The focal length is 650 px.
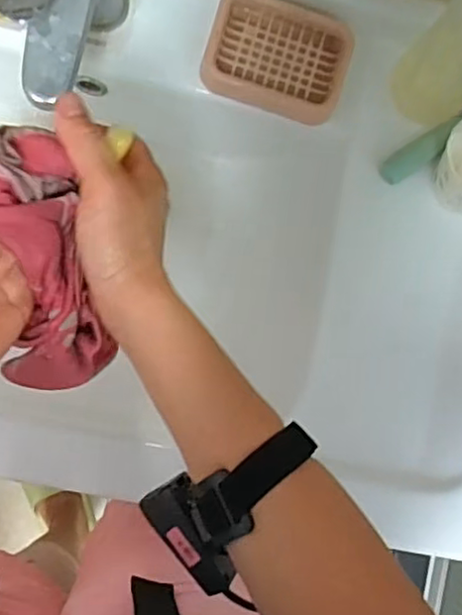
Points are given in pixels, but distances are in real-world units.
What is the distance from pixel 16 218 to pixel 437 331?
38.6 cm

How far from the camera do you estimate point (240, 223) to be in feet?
2.232

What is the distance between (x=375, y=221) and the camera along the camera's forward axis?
587 mm

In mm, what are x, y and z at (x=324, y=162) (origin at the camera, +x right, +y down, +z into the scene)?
(89, -137, 612)

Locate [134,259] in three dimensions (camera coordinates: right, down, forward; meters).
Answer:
(-0.054, -0.027, 0.367)

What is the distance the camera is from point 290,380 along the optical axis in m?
0.594

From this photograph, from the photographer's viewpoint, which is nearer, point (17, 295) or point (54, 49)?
point (17, 295)

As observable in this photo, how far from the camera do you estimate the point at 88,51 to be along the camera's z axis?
58.5cm

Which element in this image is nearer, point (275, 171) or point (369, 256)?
point (369, 256)

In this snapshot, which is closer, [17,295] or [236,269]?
[17,295]

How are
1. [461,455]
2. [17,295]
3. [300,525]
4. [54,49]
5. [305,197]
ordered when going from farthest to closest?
[305,197] → [461,455] → [54,49] → [17,295] → [300,525]

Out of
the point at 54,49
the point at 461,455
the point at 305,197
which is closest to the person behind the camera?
the point at 54,49

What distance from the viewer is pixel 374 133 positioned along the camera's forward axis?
59.3 centimetres

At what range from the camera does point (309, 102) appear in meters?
0.577

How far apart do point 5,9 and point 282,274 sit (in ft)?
1.061

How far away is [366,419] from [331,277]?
0.442 ft

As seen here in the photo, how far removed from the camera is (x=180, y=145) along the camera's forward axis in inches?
28.56

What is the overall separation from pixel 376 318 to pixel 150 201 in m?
0.286

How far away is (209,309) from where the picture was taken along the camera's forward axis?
68.1 centimetres

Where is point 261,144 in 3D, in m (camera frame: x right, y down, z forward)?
(0.031, -0.168, 0.667)

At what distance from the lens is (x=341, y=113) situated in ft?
1.978

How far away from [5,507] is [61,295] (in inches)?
39.04

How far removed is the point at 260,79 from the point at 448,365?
307 millimetres
